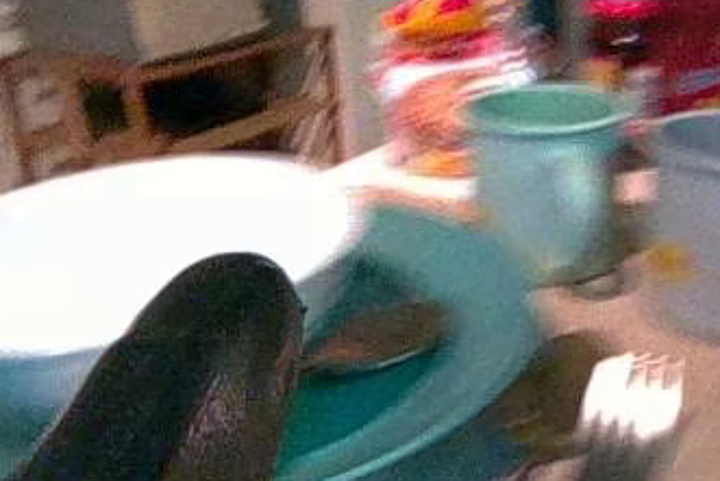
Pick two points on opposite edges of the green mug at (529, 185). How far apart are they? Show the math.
Physical size ≈ 6.4 cm
Endpoints: (477, 185), (612, 185)
Apparent size = 612 − 477 = 135 px
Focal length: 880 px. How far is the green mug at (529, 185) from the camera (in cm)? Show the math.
Distance = focal length × physical size / apparent size = 880 × 6.4 / 135 = 41.7 cm
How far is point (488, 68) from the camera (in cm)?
55.2
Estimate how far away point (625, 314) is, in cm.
38.7
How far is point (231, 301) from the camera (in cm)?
8.5
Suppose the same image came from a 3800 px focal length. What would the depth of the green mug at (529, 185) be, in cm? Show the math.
Distance = focal length × physical size / apparent size = 3800 × 6.4 / 135 = 180.1 cm
